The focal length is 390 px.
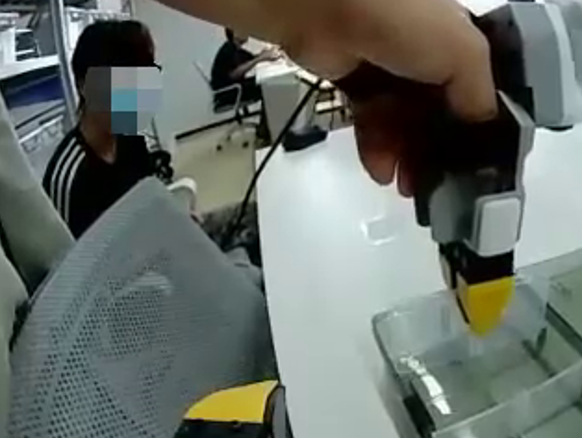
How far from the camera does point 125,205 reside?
30.6cm

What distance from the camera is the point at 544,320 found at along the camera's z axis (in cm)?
22.7

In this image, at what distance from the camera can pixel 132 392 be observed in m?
0.226

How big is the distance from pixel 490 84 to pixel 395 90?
51mm

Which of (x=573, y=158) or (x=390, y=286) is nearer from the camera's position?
(x=390, y=286)

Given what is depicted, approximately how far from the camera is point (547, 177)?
45.3 centimetres

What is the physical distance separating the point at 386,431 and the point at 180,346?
0.165 m

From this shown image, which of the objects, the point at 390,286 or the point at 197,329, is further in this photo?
the point at 390,286

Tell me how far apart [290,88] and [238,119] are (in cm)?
155.5

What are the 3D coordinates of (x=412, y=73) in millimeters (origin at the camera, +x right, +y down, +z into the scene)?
(49, -63, 154)

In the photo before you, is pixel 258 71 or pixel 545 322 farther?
pixel 258 71

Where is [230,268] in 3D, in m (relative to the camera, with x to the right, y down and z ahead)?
(-0.062, 0.048, 0.390)

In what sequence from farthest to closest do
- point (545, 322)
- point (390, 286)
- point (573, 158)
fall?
point (573, 158) > point (390, 286) > point (545, 322)

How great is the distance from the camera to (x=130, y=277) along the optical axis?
27.9 centimetres

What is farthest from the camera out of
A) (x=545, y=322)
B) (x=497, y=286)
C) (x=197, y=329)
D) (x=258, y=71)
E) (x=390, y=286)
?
(x=258, y=71)

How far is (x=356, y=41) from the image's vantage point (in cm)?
15.1

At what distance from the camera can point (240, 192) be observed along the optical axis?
9.023 feet

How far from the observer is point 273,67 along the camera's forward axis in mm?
2537

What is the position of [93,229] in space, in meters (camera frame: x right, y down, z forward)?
(-0.152, 0.007, 0.269)

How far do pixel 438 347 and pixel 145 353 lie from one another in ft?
0.724

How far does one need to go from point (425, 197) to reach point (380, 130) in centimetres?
4.3

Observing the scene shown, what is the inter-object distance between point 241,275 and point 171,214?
10.2 cm

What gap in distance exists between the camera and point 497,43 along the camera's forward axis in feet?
0.508
